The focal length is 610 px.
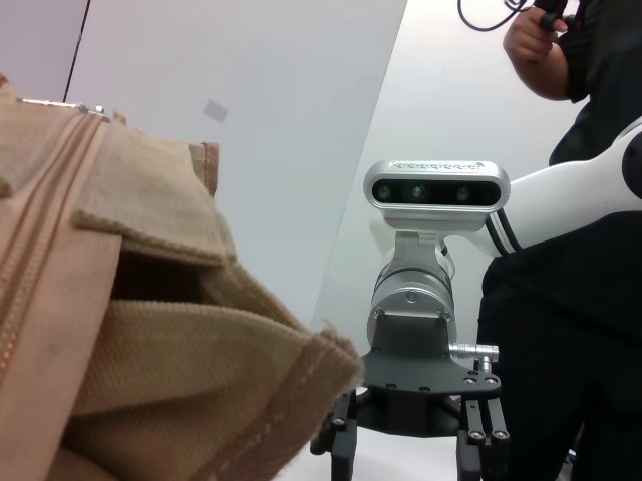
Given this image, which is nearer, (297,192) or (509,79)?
(297,192)

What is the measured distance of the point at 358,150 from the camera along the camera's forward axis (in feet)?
2.78

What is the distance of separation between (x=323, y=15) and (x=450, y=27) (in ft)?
3.75

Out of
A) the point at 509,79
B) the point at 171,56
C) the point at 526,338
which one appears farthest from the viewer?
the point at 509,79

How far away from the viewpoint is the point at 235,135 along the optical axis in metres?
0.82

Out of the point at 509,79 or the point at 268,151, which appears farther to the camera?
the point at 509,79

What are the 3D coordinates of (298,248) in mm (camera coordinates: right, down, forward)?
(-23, 7, 867)

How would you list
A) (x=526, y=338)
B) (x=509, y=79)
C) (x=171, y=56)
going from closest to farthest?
(x=171, y=56), (x=526, y=338), (x=509, y=79)

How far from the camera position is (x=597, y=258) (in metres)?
0.92

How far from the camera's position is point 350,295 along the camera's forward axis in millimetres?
1869

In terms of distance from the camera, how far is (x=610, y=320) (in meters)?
0.91

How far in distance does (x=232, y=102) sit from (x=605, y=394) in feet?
2.31

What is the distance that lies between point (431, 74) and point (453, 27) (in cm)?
14.6

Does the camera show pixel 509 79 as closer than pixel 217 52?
No

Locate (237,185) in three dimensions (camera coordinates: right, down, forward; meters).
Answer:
(-0.105, -0.079, 0.835)

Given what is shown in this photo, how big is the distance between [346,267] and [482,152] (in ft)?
1.76

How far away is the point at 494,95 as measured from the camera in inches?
72.15

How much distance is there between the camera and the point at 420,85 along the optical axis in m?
1.85

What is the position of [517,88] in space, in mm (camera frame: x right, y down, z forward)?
(600, -459, 1824)

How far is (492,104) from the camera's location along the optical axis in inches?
72.31

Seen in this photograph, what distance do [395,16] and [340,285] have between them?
44.80 inches

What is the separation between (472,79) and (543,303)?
1.03 metres

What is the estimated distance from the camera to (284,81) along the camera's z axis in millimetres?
814
